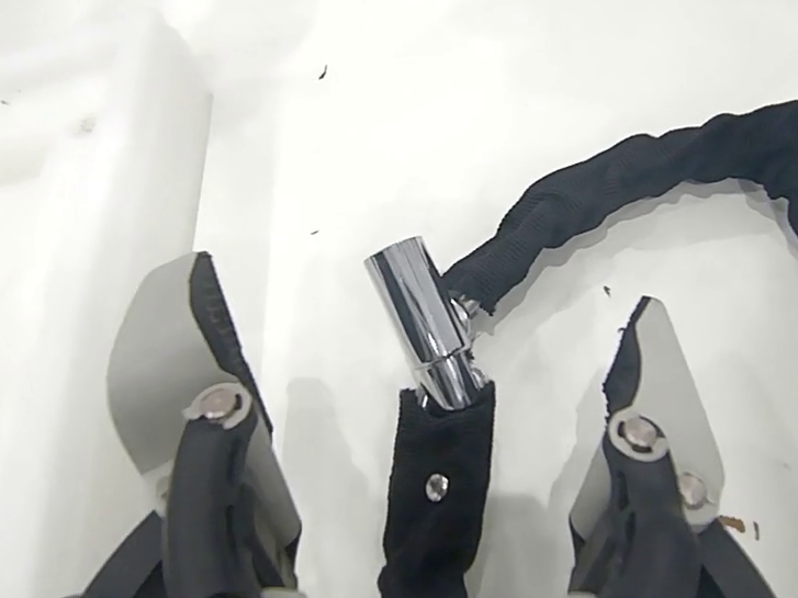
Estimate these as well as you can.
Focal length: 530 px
real length of the chrome cylinder near (433, 328): 4.9 cm
the chrome cylinder near (433, 328) span across: 1.9 cm
